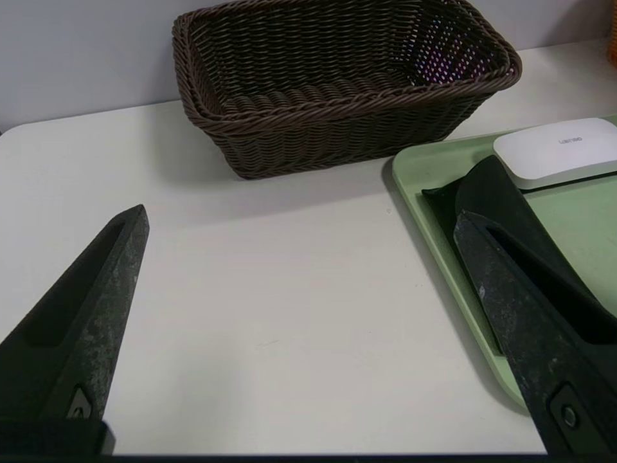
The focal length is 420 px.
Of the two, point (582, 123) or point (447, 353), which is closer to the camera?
point (447, 353)

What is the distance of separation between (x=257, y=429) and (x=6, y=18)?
45.5 cm

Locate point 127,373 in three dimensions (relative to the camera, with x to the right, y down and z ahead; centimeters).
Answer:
(-13.5, 10.6, 29.5)

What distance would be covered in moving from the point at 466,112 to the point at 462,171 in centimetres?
5.9

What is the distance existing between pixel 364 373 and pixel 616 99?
45.7 cm

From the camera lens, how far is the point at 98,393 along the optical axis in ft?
0.26

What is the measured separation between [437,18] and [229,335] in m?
0.40

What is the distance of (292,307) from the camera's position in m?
0.33

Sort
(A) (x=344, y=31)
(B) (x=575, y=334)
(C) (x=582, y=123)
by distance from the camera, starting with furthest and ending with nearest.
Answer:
(A) (x=344, y=31) → (C) (x=582, y=123) → (B) (x=575, y=334)

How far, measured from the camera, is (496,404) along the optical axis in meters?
0.29

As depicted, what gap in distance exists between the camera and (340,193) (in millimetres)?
412

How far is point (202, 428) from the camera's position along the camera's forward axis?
0.899ft

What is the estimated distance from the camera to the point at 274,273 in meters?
0.35

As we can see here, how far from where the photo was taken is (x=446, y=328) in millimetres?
325

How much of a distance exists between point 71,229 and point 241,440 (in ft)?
0.84

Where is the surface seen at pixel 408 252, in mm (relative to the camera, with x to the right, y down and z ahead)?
(85, 18, 369)

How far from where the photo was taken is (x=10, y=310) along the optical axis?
324 mm

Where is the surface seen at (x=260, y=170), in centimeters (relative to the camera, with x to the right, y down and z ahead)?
(-4.8, -6.1, 40.8)

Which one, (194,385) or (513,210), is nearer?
(194,385)

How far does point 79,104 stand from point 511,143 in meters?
0.48

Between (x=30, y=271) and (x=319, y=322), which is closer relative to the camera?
(x=319, y=322)

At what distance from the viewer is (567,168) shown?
0.39m

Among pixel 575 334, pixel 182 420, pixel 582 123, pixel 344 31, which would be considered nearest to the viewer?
pixel 575 334
